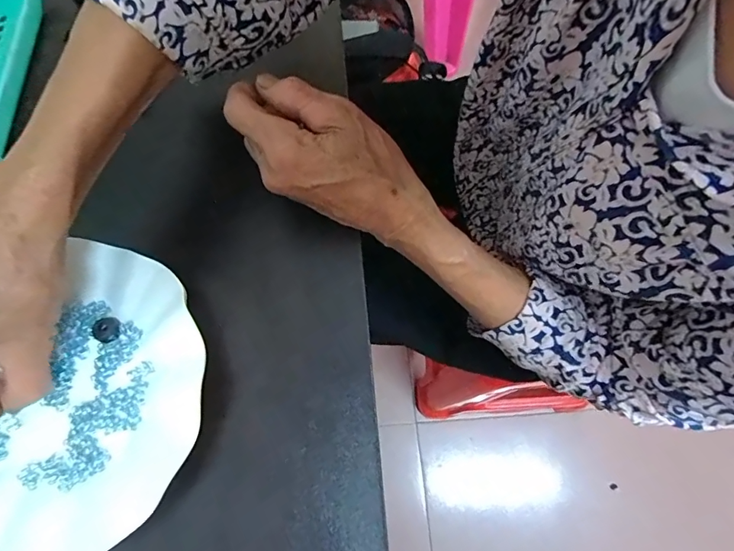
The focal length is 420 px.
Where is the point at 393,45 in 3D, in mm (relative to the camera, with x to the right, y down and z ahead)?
(41, -366, 679)

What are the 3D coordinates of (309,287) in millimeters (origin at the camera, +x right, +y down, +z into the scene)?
(-41, 8, 289)

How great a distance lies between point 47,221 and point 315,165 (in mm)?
140

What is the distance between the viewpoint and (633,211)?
0.748 feet

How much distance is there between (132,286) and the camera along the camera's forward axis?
10.37 inches

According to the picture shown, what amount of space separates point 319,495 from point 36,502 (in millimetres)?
163

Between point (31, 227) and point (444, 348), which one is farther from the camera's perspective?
point (444, 348)

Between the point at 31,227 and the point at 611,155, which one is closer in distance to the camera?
the point at 31,227

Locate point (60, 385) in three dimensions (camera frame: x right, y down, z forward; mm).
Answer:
(-193, 69, 253)

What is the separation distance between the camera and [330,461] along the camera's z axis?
25.0 centimetres

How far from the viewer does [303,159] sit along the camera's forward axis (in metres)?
0.236

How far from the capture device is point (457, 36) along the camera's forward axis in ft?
3.692

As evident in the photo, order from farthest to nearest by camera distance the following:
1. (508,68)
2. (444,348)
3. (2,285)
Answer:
1. (444,348)
2. (508,68)
3. (2,285)

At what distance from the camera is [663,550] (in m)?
1.250

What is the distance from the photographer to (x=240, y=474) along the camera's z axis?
0.815 feet

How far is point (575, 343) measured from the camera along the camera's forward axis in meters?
0.301

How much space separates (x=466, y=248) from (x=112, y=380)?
0.239 m

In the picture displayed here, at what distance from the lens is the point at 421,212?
0.857 feet

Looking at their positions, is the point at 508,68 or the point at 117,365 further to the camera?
the point at 508,68

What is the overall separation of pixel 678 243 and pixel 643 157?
0.143ft

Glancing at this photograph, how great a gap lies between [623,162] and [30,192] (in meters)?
0.295

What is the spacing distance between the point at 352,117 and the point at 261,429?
19.4cm

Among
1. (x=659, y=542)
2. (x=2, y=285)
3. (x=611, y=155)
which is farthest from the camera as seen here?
(x=659, y=542)
